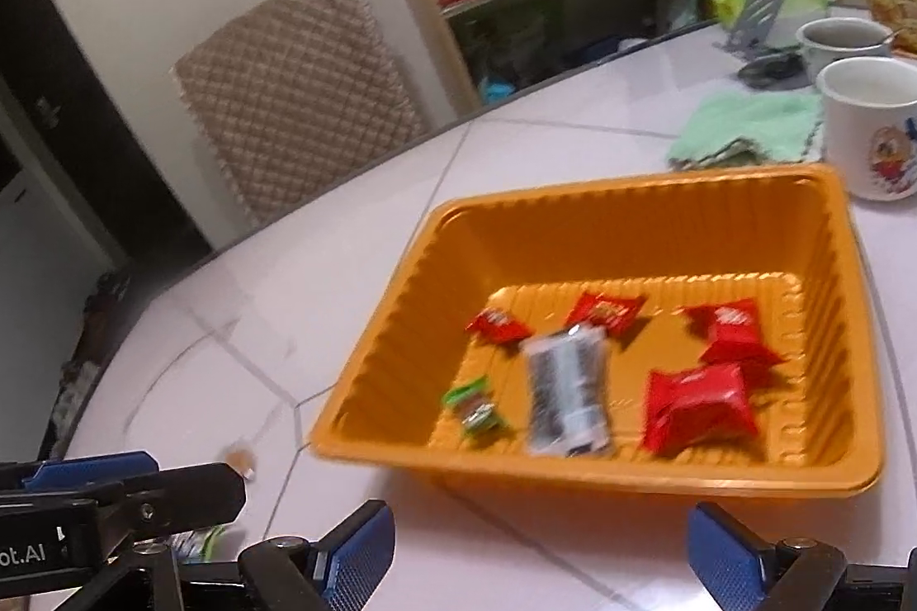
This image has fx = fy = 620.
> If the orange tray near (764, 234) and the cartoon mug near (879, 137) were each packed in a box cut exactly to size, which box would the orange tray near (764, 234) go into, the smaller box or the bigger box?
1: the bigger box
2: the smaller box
1
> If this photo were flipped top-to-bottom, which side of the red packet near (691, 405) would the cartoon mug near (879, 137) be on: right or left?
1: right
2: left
1
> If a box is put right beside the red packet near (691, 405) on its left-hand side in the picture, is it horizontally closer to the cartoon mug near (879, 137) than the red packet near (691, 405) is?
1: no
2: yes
1
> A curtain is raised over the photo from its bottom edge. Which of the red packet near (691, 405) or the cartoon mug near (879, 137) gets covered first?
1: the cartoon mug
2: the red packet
2
